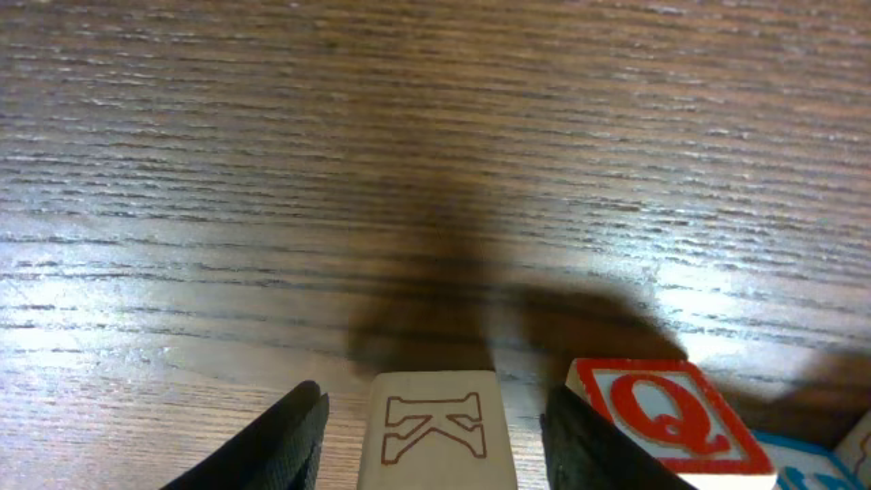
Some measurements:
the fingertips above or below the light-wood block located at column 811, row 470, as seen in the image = above
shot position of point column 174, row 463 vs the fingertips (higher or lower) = lower
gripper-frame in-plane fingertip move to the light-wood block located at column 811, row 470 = right by 9.4 centimetres, then down by 2.5 centimetres
